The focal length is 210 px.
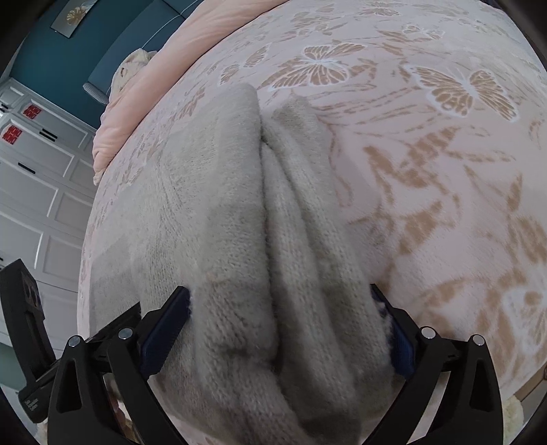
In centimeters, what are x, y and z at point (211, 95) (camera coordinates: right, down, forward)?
(-11.8, -25.0, 32.2)

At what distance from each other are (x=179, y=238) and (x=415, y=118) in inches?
7.11

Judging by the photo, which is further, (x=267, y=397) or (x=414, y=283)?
(x=414, y=283)

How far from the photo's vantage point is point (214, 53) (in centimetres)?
52.2

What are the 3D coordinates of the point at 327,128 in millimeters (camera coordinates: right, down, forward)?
(42, -82, 153)

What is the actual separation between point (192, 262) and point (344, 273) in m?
0.077

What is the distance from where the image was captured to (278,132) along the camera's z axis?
120mm

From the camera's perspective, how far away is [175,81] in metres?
0.667

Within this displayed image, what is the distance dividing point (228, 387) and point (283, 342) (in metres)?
0.031

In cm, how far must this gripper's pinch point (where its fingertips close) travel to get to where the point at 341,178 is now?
8.3

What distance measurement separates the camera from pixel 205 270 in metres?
0.086

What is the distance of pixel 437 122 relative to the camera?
10.4 centimetres

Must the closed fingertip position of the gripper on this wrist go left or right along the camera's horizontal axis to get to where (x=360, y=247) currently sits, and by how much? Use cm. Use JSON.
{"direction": "right", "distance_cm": 4.6}

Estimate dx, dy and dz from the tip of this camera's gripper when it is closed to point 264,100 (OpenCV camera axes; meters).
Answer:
(-0.014, -0.190, 0.089)

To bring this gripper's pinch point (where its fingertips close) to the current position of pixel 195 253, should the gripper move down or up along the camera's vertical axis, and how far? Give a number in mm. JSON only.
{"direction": "up", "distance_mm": 24}

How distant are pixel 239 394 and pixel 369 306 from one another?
0.066 metres

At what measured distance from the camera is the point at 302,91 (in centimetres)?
18.8

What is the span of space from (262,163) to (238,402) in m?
0.114

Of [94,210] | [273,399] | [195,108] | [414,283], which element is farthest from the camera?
[94,210]

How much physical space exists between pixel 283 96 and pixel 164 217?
0.178 meters

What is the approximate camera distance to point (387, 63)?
5.65 inches

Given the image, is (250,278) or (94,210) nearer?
(250,278)

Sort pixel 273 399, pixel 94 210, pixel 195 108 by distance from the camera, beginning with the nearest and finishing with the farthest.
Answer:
pixel 273 399, pixel 195 108, pixel 94 210

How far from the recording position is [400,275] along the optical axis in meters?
0.094

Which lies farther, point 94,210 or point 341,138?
point 94,210

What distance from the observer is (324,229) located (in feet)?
0.305

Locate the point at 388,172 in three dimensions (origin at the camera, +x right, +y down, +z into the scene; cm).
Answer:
(7.1, -3.6, 11.5)
